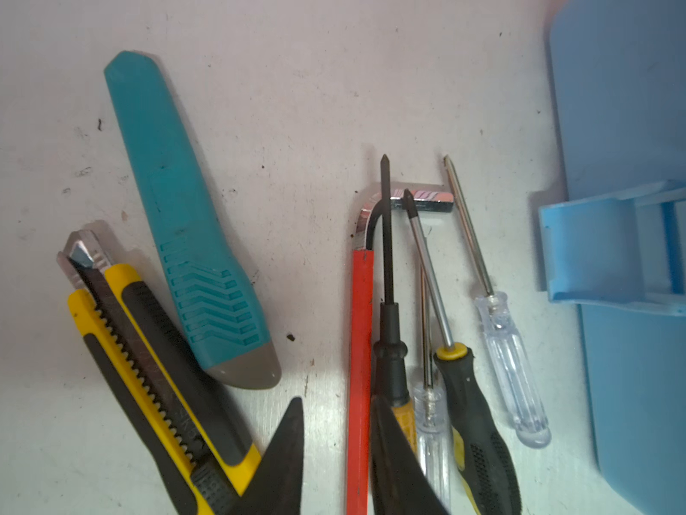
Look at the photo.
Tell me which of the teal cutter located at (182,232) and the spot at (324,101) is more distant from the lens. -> The spot at (324,101).
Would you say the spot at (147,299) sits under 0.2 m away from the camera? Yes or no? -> Yes.
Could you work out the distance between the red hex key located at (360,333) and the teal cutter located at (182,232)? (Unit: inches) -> 3.7 in.
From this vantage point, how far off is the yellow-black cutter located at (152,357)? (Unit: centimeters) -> 13.0 cm.
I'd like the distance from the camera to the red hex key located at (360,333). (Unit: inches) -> 5.5 in.
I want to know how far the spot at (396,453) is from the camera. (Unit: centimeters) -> 7.1 cm.
